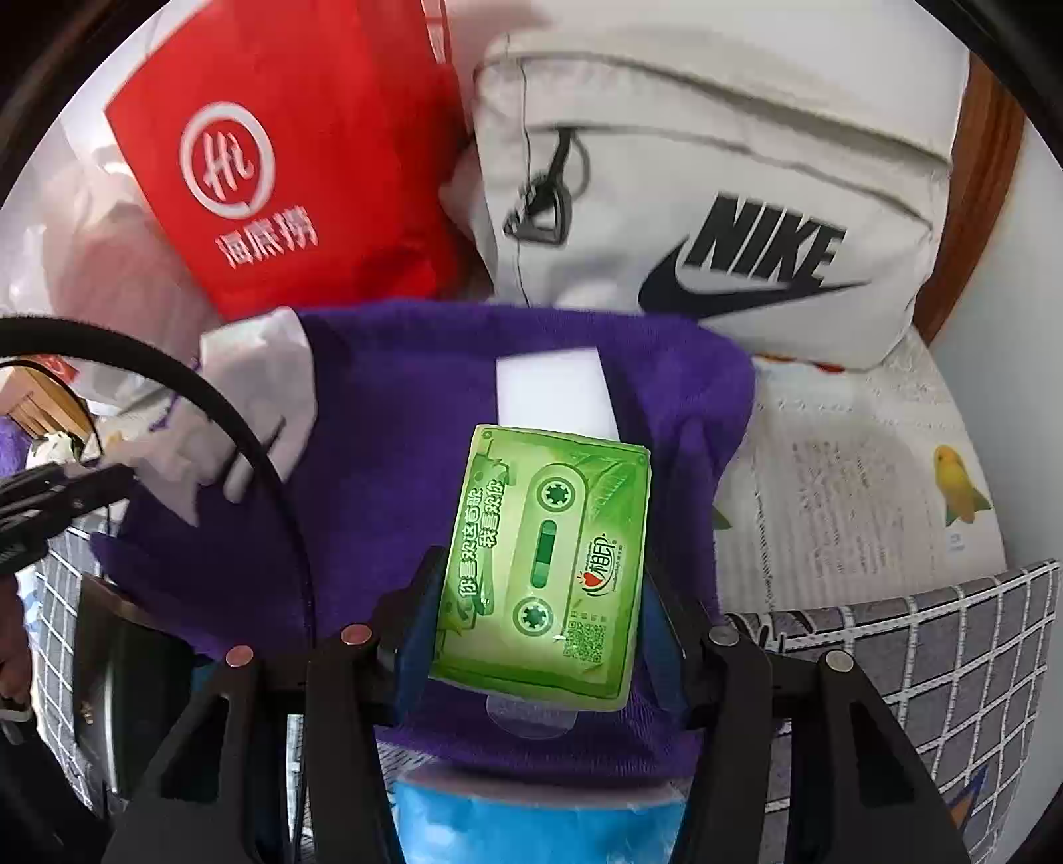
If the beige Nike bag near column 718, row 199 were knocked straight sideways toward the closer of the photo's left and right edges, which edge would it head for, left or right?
right
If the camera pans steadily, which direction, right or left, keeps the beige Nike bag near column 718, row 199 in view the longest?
right
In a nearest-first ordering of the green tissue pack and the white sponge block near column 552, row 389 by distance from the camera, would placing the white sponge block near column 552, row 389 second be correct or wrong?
correct
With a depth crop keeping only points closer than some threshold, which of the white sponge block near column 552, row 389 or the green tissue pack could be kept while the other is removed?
the green tissue pack
